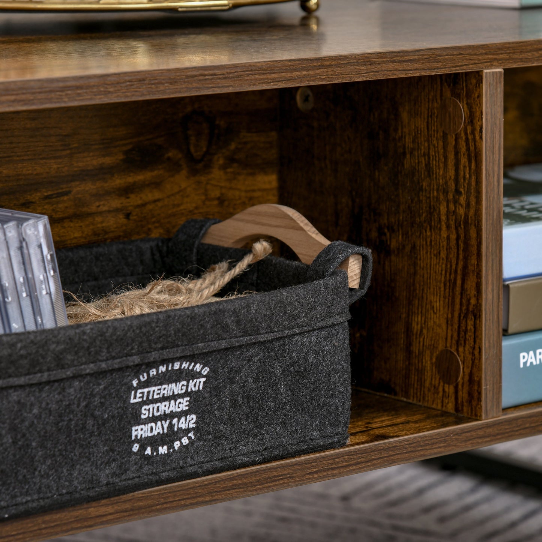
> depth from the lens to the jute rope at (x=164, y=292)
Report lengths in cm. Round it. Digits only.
81
